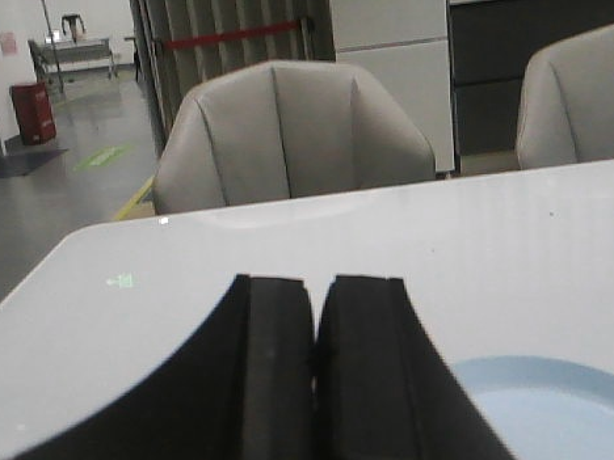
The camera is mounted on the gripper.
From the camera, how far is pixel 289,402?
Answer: It's about 85 mm away.
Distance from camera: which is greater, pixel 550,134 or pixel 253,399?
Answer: That would be pixel 550,134.
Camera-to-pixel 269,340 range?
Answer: 98 mm from the camera.
